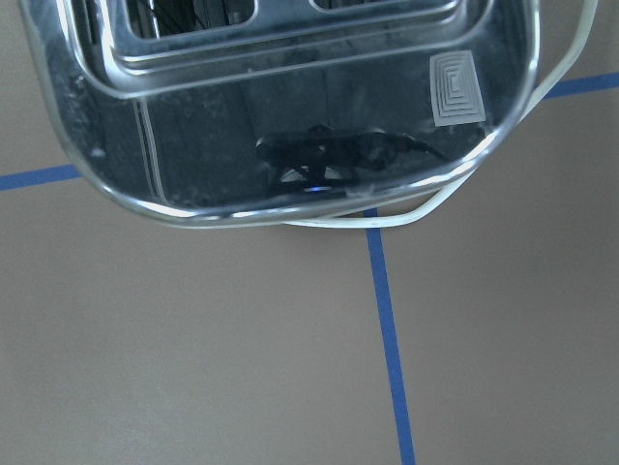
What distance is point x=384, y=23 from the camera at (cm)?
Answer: Seen from the camera, point x=384, y=23 lies at a depth of 12.8 cm.
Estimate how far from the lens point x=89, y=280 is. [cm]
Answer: Point x=89, y=280 appears at a camera distance of 32.4 cm.
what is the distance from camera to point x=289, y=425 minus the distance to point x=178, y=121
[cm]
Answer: Along the optical axis, point x=289, y=425 is offset behind point x=178, y=121 by 20.4 cm.
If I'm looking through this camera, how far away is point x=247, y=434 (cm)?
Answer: Along the camera's viewing axis, point x=247, y=434 is 33.5 cm out.
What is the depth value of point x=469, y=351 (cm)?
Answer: The range from the camera to point x=469, y=351 is 32.8 cm.
